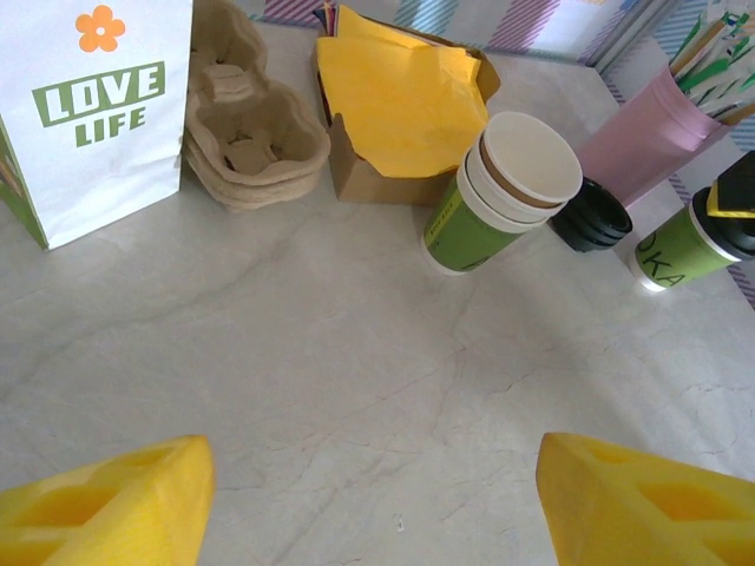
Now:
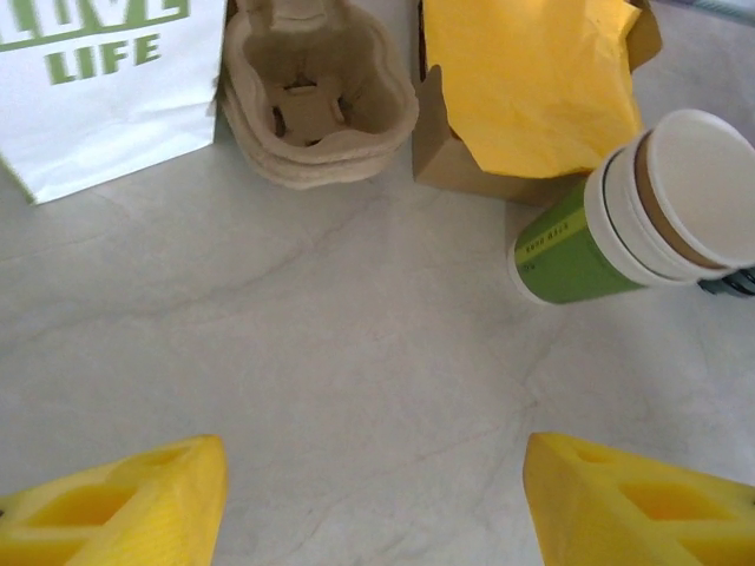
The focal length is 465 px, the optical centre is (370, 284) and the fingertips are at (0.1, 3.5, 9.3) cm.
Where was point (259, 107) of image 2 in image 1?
[216, 153]
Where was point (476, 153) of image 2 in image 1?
[377, 166]
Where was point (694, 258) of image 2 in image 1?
[536, 204]
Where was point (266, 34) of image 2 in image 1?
[210, 106]
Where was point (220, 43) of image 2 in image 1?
[183, 111]
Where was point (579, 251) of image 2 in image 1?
[464, 220]
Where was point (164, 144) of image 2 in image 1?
[144, 193]
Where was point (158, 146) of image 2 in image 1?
[140, 195]
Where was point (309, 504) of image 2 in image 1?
[301, 443]
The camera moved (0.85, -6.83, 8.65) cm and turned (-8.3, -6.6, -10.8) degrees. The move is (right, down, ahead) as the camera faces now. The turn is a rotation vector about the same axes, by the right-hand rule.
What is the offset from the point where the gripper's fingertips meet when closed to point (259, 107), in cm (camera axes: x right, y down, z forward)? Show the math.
Same point in image 1: (216, 153)
Lens distortion: small
Corrected for the turn = (216, 153) rotated by (8.3, 6.6, 10.8) degrees = (300, 59)
Shift in y = 59 − 107 = -48 px
Pixels from centre = 59 − 284 = -225 px
Depth = (focal length × move down − pixels from centre × move ahead) / shift = (465 × (-6.83) − (-225) × 8.65) / (-48) = (-3175.95 − (-1946.25)) / (-48) = -1229.7 / (-48) = 25.6 cm
Right of the camera = (x − centre x) × depth / focal length = (259 − 370) × 25.6 / 465 = -6.1 cm
Down from the camera = (y − centre y) × depth / focal length = (107 − 284) × 25.6 / 465 = -9.7 cm
Offset = (right, down, depth) − fingertips = (-6.1, -9.7, 25.6) − (0.1, 3.5, 9.3) = (-6.2, -13.2, 16.3) cm
Is that point where the fingertips would close? no
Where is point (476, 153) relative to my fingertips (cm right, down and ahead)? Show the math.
Same point in image 1: (377, 166)
Lens distortion: small
Corrected for the turn = (377, 166) rotated by (8.3, 6.6, 10.8) degrees = (462, 98)
Shift in y = 98 − 153 = -55 px
Pixels from centre = 98 − 284 = -186 px
Depth = (focal length × move down − pixels from centre × move ahead) / shift = (465 × (-6.83) − (-186) × 8.65) / (-55) = (-3175.95 − (-1608.9)) / (-55) = -1567.05 / (-55) = 28.5 cm
Right of the camera = (x − centre x) × depth / focal length = (476 − 370) × 28.5 / 465 = 6.5 cm
Down from the camera = (y − centre y) × depth / focal length = (153 − 284) × 28.5 / 465 = -8.0 cm
Offset = (right, down, depth) − fingertips = (6.5, -8.0, 28.5) − (0.1, 3.5, 9.3) = (6.4, -11.5, 19.2) cm
Is that point where the fingertips would close? no
